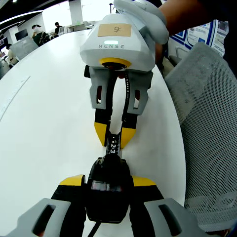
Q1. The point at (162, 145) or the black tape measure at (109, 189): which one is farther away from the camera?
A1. the point at (162, 145)

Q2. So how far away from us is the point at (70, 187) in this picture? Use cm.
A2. approximately 6.9 centimetres

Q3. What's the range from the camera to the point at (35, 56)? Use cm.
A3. approximately 55.6 centimetres

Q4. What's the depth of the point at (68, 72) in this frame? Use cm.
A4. approximately 33.0 centimetres

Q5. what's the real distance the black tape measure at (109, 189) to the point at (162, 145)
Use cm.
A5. approximately 15.0 centimetres

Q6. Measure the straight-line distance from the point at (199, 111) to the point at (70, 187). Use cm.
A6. approximately 28.4 centimetres

